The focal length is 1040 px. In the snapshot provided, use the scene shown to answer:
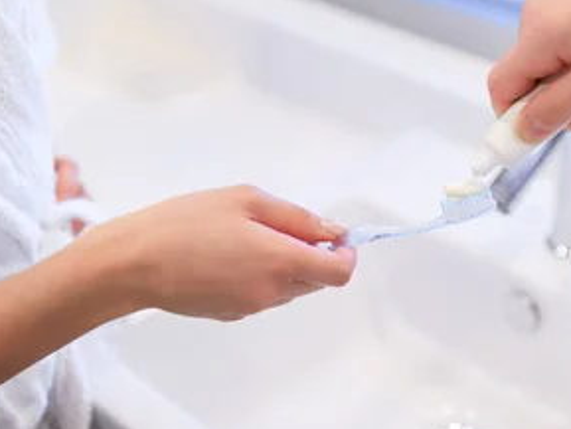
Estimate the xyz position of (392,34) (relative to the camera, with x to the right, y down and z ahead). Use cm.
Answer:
(12, -20, 118)

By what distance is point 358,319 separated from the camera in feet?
3.33

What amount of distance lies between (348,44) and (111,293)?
64 centimetres

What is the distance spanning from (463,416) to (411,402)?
2.0 inches

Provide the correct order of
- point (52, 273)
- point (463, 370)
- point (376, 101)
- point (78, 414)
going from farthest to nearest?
point (376, 101)
point (463, 370)
point (78, 414)
point (52, 273)

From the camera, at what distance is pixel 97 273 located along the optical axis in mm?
596

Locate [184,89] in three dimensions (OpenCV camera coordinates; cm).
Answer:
(-13, -16, 133)

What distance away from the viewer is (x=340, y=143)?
1.18 meters

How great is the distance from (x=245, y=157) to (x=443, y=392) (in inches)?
14.2

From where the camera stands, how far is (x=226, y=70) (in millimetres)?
1341

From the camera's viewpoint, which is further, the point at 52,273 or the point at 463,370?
the point at 463,370

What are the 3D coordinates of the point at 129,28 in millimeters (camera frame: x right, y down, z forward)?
(-207, -248, 1413)

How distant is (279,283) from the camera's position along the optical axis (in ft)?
1.90

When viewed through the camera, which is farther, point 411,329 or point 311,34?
point 311,34

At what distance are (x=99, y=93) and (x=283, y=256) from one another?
32.1 inches

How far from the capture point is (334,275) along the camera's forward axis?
58 cm

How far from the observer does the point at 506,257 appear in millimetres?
900

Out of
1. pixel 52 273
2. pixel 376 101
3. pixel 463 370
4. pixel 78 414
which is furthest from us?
pixel 376 101

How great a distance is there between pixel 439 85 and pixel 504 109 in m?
0.43

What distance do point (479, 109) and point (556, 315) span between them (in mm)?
262

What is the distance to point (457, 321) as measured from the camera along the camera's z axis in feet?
3.17

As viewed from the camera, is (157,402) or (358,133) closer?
(157,402)

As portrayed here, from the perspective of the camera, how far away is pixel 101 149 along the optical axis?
47.5 inches
